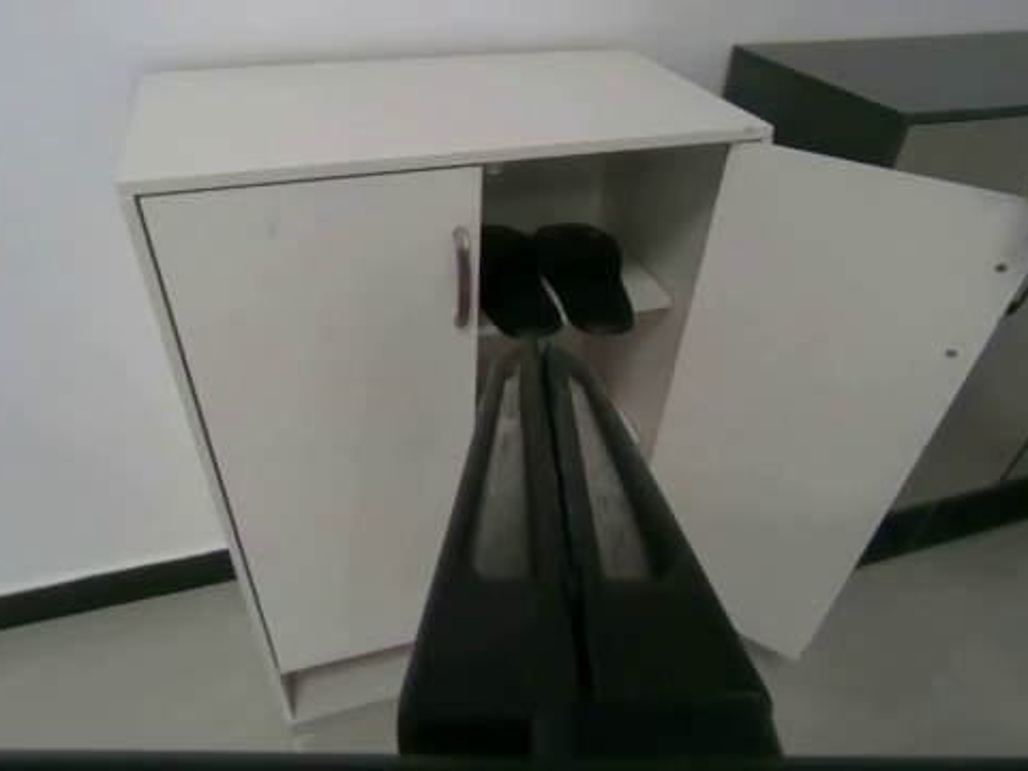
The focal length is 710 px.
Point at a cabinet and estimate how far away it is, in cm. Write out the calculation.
Pixel: (422, 108)
Opposite edges: (183, 403), (1014, 294)
Size in the image = sqrt((1014 - 183)^2 + (403 - 294)^2) = 838 px
Real size ≈ 69.5 cm
Distance from the camera = focal length * real size / size in the image = 710 * 69.5 / 838 = 58.9 cm
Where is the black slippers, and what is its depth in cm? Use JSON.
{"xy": [555, 275], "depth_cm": 82.5}
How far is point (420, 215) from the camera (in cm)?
55.7
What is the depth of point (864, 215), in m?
0.605
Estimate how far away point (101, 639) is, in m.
1.086
